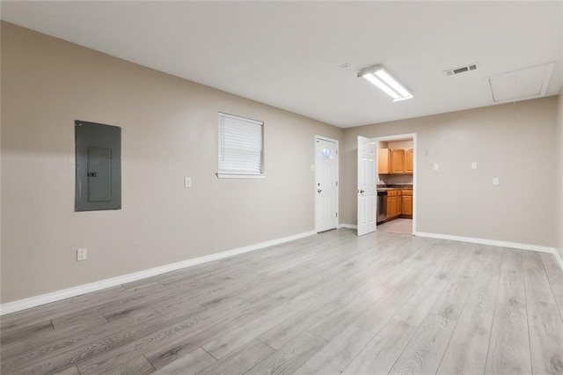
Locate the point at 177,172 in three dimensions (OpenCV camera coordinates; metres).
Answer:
(-1.40, -0.21, 3.38)

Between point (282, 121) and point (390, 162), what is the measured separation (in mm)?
4717

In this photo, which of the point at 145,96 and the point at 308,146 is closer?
the point at 145,96

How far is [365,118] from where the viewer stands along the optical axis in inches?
220

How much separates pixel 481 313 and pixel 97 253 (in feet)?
12.6

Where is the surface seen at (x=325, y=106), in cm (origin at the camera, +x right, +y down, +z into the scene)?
(83, -152, 470)

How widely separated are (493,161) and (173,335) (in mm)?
5662

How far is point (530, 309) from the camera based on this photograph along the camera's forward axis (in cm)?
229

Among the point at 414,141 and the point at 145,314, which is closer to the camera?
the point at 145,314

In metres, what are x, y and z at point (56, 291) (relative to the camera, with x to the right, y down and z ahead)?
(-2.23, 1.03, 2.49)

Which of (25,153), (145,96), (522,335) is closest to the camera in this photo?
(522,335)

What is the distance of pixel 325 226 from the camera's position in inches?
237

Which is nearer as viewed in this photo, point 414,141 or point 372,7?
point 372,7

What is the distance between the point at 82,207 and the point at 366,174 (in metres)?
5.16

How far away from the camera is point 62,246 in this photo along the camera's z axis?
2.53 metres

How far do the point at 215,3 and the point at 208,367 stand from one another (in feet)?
8.71

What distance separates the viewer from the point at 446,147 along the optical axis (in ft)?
16.8

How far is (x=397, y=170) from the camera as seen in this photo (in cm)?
807

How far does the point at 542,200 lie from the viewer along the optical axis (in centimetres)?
418

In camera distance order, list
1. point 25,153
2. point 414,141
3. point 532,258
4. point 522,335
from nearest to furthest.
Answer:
point 522,335, point 25,153, point 532,258, point 414,141

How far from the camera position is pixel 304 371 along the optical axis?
1548mm

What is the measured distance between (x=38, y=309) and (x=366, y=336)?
2.92 meters

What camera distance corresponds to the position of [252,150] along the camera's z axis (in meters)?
4.41
